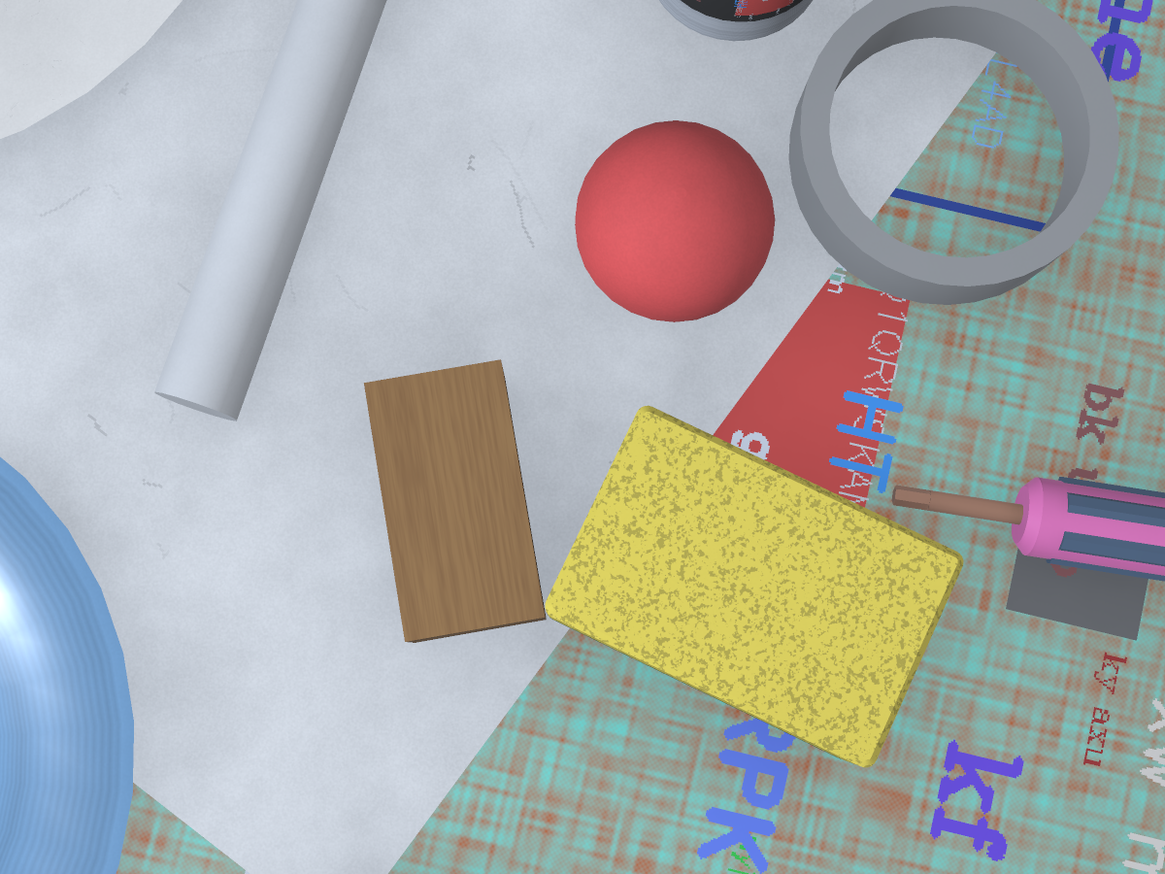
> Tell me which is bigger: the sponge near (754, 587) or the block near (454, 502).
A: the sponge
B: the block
A: the sponge
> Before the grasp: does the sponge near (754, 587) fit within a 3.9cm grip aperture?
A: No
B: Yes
A: No
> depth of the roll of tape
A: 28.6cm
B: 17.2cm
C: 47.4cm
C: 47.4cm
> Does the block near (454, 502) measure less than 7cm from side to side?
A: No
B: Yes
B: Yes
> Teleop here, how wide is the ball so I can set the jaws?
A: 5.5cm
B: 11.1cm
A: 5.5cm
